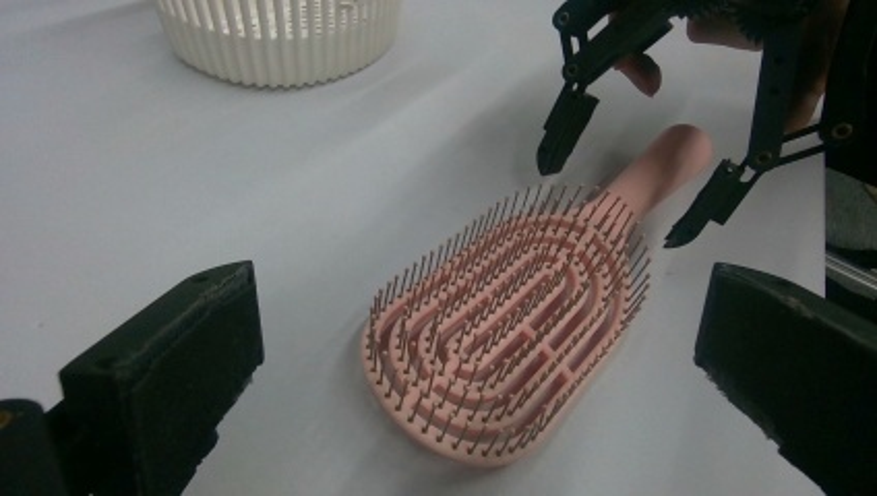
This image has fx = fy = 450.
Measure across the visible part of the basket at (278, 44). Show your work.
Actual size ≈ 12.8 cm
Edge pixels: (170, 43), (391, 43)
Apparent size = 391 − 170 = 221 px
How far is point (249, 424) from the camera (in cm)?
14.2
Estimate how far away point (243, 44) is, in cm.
23.0
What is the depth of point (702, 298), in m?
0.205
